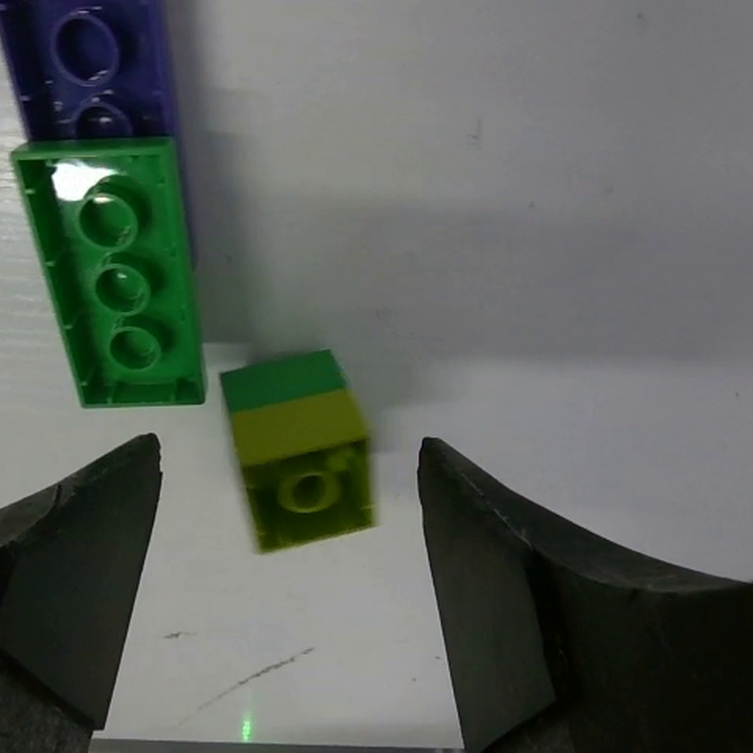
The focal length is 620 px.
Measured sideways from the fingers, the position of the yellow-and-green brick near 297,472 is 0.3 centimetres to the right.
